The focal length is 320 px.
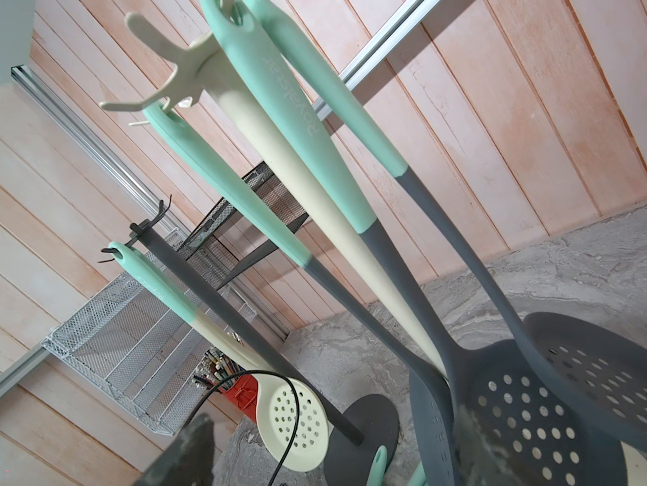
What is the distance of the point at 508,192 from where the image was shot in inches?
20.12

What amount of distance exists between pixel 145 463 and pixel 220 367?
0.280m

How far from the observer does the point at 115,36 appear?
27.49 inches

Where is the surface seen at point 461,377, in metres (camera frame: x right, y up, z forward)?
(0.086, -0.078, 0.193)

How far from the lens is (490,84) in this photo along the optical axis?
447mm

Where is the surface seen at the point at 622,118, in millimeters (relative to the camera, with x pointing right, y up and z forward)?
(389, 150, 398)

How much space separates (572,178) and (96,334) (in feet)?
3.055

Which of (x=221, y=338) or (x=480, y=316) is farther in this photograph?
(x=480, y=316)

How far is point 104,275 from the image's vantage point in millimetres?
813

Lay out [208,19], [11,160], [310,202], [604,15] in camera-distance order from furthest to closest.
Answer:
[11,160]
[604,15]
[310,202]
[208,19]

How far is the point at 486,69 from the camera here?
0.440 metres

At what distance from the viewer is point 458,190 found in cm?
55.2

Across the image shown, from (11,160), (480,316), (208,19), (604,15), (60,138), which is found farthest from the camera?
(60,138)

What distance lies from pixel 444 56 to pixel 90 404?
2.991 feet

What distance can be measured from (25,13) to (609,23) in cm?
104.3

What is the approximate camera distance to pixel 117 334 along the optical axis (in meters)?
0.731

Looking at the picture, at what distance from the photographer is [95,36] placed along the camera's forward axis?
721 mm

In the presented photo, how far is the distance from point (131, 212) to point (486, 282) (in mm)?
966

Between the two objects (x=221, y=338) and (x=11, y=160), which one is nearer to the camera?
(x=221, y=338)

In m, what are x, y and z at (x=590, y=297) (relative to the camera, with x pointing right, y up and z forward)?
(0.326, -0.062, 0.373)

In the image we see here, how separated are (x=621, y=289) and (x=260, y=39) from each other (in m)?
0.450

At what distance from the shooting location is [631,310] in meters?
0.328

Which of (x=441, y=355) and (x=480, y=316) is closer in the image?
(x=441, y=355)
